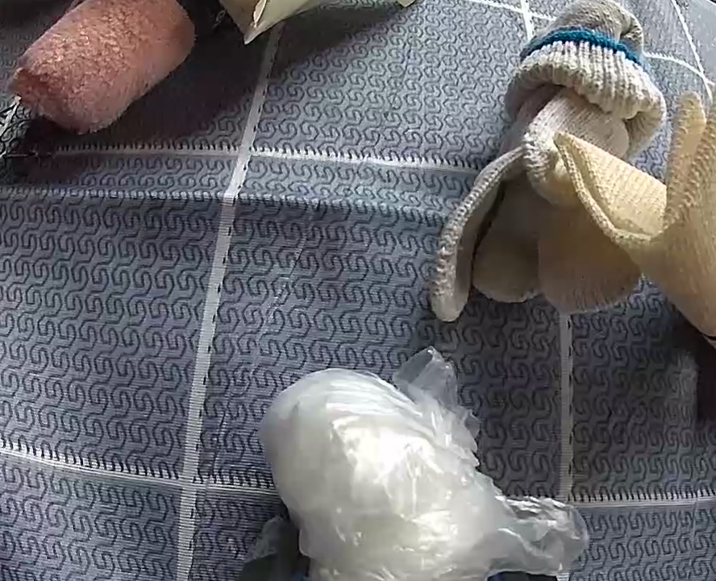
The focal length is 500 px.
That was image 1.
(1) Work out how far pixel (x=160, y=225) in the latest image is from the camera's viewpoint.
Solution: approx. 14.0cm
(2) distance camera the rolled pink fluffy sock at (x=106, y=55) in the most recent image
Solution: approx. 12.7cm
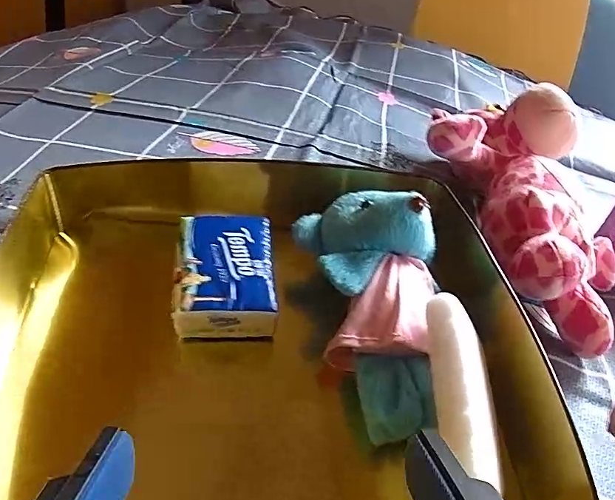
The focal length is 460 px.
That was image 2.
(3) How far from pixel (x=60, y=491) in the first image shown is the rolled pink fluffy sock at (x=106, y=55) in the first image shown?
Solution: approx. 12.8cm
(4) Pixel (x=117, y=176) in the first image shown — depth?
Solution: approx. 14.7cm
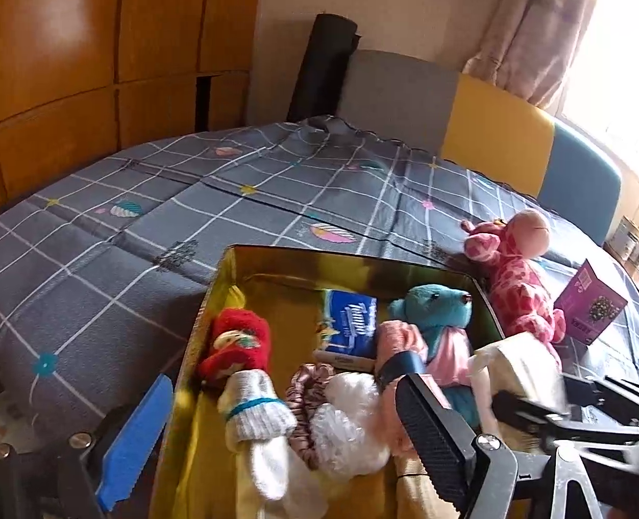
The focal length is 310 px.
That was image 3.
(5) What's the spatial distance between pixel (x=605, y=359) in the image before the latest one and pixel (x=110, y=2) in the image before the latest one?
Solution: approx. 143.2cm
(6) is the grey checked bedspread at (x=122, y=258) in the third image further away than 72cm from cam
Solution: no
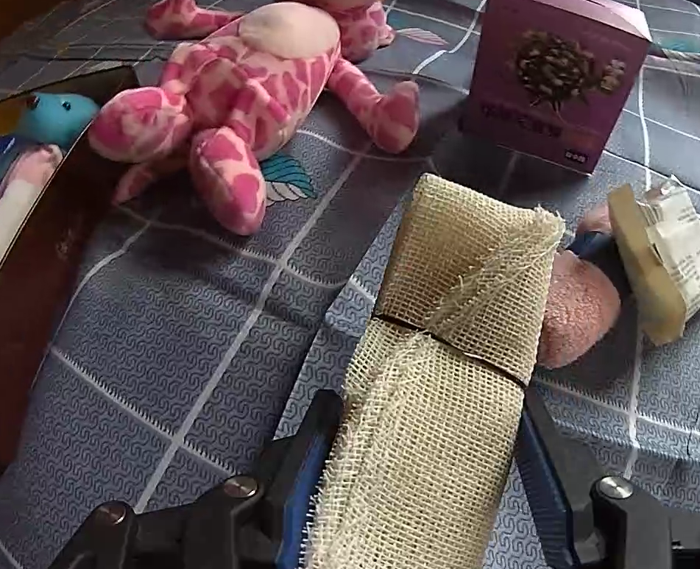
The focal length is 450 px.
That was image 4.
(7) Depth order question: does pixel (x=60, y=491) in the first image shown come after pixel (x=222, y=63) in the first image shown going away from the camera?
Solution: no
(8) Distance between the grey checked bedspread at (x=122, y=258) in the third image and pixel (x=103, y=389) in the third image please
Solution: approx. 18.4cm
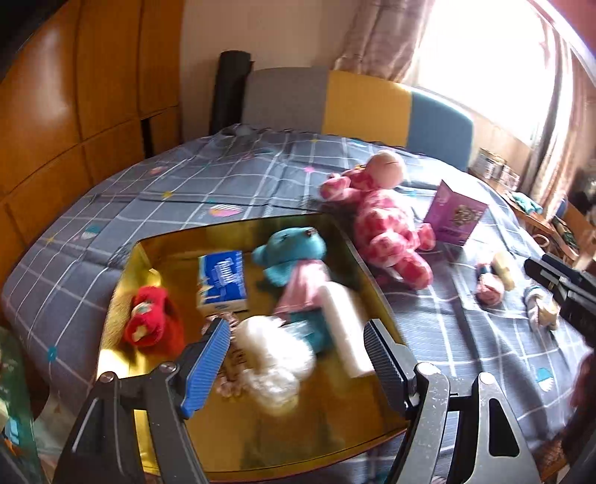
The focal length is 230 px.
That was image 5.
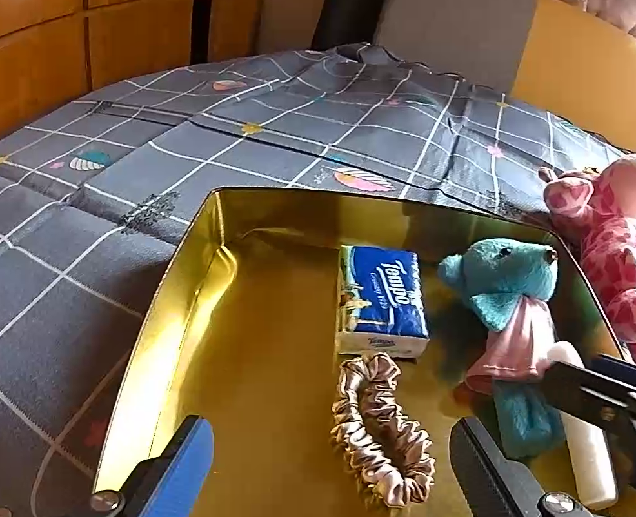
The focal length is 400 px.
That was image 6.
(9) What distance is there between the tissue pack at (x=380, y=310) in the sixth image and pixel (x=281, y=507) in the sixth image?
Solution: approx. 12.2cm
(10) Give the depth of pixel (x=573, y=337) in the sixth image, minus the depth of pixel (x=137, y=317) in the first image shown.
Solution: 10.8cm
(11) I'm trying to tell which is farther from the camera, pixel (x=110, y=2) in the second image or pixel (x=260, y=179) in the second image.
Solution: pixel (x=110, y=2) in the second image
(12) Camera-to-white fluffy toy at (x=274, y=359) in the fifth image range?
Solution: approx. 17.5cm
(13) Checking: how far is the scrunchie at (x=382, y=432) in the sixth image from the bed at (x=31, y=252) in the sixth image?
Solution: approx. 31.8cm
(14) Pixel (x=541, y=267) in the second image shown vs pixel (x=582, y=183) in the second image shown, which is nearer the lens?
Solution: pixel (x=541, y=267) in the second image shown
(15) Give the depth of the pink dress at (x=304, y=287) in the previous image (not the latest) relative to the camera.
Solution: approx. 23.0cm
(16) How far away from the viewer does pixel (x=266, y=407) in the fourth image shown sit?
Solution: approx. 19.5cm
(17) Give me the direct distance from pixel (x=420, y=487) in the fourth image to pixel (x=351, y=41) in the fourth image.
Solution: approx. 34.9cm
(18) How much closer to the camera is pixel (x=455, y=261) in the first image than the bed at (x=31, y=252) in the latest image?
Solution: 15.8cm
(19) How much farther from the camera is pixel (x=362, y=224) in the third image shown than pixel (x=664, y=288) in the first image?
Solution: 39.5cm
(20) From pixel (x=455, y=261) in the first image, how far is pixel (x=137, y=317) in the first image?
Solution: approx. 8.8cm
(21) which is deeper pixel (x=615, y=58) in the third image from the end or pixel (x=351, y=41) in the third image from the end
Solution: pixel (x=351, y=41) in the third image from the end
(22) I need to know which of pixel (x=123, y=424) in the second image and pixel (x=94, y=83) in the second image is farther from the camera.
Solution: pixel (x=94, y=83) in the second image
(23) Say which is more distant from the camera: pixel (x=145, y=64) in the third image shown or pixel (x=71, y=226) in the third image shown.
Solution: pixel (x=145, y=64) in the third image shown
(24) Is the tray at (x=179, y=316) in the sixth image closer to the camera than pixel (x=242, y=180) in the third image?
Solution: yes
